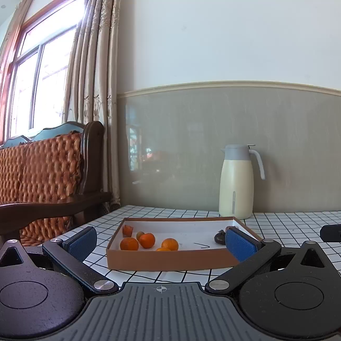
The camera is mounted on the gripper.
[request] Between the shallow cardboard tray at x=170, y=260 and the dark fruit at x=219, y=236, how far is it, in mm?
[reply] ~178 millimeters
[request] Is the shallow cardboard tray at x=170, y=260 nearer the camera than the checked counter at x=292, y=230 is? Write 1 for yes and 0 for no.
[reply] 1
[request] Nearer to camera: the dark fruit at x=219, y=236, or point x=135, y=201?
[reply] the dark fruit at x=219, y=236
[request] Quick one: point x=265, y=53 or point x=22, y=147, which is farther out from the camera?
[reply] point x=22, y=147
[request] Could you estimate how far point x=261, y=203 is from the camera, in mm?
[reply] ~780 millimeters
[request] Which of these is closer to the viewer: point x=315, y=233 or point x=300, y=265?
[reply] point x=300, y=265
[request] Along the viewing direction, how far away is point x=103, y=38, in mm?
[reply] ~873 millimeters
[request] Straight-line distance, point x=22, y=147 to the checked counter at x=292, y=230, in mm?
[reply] ~1437 millimeters
